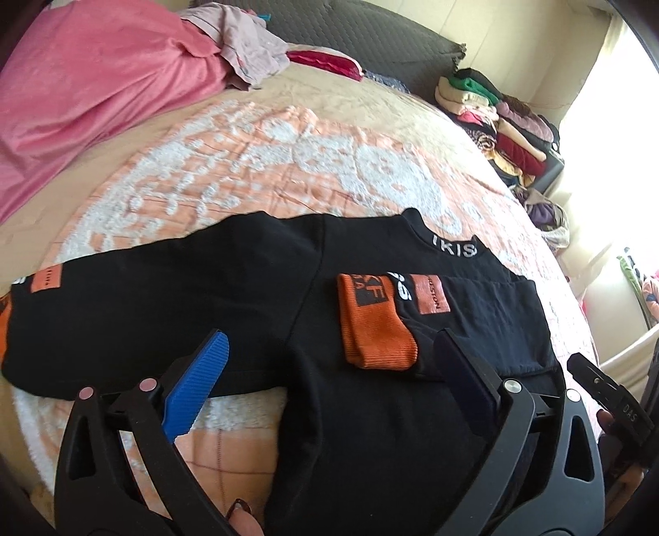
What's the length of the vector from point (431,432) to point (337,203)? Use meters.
roughly 0.266 meters
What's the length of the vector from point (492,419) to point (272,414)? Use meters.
roughly 0.136 meters
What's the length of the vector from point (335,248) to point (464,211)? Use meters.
roughly 0.344 meters
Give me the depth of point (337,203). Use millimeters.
I'd say 308 millimeters.
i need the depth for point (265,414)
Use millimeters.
I'd estimate 143 millimeters.
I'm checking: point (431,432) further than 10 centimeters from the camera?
yes
